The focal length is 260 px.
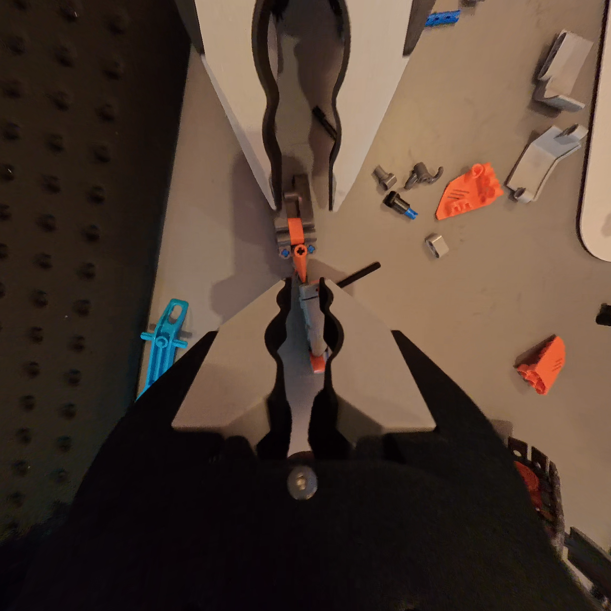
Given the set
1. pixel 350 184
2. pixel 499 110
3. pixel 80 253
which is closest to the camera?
pixel 350 184

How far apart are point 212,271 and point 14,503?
7.48 inches

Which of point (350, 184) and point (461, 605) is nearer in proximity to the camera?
point (461, 605)

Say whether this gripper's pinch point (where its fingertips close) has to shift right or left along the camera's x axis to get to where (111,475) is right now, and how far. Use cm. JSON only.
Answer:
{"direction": "left", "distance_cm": 4.1}

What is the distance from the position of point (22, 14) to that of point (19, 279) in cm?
13.6

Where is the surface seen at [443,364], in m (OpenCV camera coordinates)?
(0.103, 0.044, 0.192)

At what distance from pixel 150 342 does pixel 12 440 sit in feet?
0.309

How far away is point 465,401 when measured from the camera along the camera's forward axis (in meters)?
0.070

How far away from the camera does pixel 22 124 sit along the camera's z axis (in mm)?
137

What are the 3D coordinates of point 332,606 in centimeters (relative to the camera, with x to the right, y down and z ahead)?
(0.4, 4.3, 3.6)

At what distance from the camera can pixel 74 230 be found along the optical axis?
0.145 m

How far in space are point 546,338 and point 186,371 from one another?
24.8 centimetres

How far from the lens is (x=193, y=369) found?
0.256ft

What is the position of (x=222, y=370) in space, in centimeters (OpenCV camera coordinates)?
(-2.5, 2.0, 7.8)

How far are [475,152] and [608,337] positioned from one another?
176mm

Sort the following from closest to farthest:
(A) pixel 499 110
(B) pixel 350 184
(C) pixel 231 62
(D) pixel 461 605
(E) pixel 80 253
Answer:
(D) pixel 461 605 < (C) pixel 231 62 < (B) pixel 350 184 < (E) pixel 80 253 < (A) pixel 499 110

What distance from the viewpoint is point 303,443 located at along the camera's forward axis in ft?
0.630

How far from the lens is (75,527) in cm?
4.6

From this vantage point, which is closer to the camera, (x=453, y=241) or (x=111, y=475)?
(x=111, y=475)

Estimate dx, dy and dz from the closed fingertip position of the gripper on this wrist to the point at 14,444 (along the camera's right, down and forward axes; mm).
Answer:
(-178, 100, 4)

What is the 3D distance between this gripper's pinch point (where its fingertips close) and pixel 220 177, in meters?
0.089

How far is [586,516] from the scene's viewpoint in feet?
0.708

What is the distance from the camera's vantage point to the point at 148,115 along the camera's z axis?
0.144m

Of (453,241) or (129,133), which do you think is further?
(453,241)

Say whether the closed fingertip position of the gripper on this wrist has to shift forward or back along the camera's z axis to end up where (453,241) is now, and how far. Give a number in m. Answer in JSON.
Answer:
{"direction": "forward", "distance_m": 0.028}

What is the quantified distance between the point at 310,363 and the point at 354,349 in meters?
0.103

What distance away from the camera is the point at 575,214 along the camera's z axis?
0.601 feet
